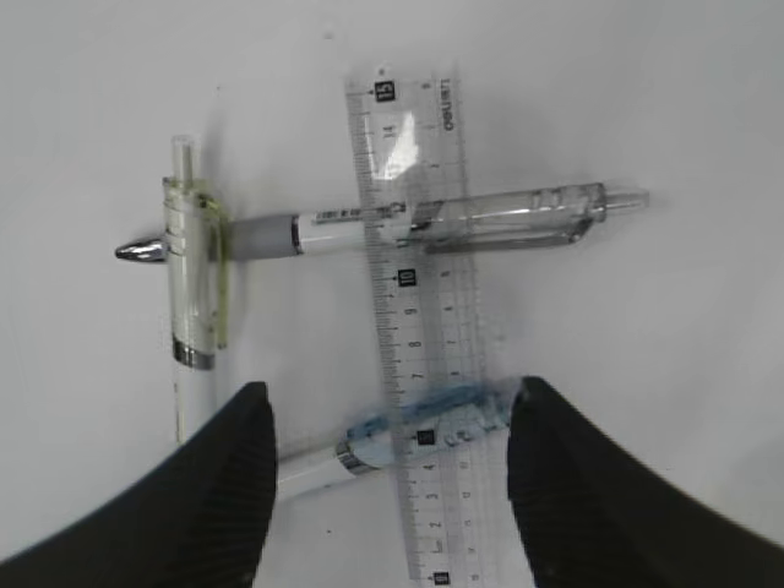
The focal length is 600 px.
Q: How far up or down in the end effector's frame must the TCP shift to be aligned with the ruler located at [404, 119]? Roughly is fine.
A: 4 cm up
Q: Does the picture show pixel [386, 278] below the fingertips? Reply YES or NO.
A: NO
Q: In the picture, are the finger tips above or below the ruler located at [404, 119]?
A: below
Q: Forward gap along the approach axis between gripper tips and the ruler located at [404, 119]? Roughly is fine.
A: 7 cm
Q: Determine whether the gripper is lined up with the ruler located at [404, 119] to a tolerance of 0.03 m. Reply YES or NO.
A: NO
